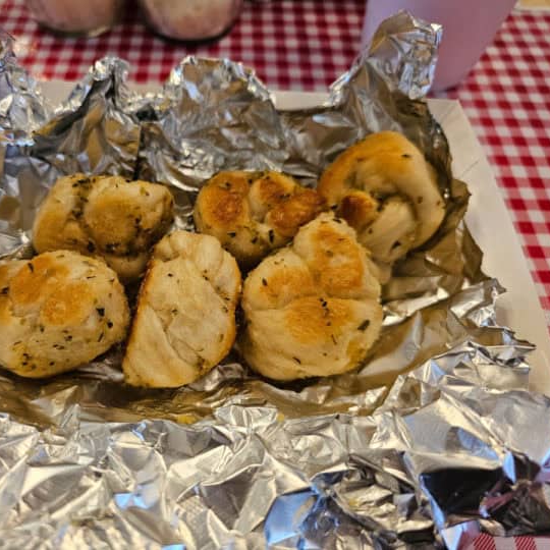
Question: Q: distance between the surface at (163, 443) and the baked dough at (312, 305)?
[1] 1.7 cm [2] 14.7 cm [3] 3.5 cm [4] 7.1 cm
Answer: 4

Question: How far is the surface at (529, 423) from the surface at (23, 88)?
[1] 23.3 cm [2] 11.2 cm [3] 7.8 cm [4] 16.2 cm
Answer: 1

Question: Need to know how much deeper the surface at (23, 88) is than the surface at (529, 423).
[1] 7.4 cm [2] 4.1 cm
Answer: 1

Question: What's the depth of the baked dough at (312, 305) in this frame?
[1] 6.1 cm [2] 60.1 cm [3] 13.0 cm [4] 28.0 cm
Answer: 4

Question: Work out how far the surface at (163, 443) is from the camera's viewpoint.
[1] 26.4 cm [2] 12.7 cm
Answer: 1

